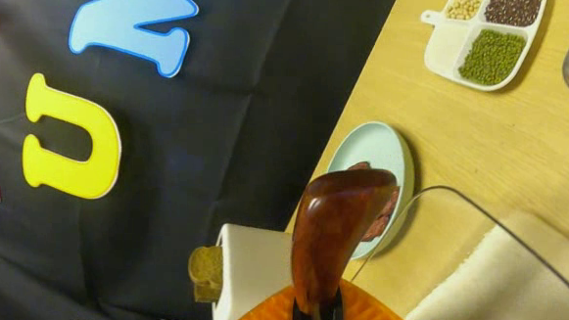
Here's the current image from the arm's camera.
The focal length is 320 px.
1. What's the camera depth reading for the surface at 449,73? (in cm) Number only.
33.8
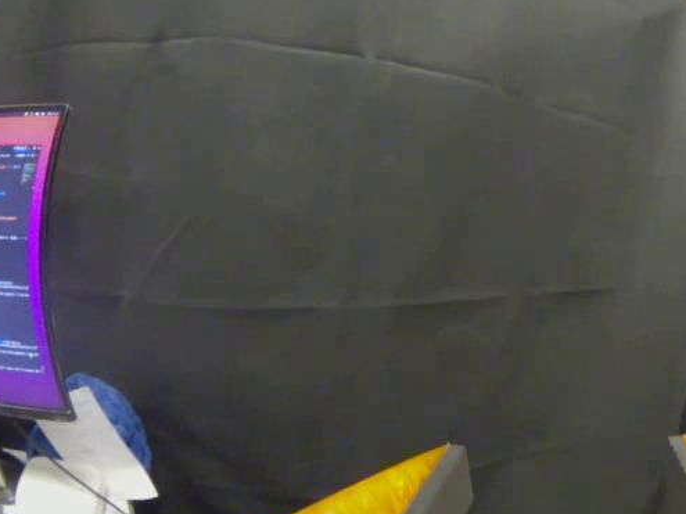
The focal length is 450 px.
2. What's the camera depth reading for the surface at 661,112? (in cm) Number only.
87.9
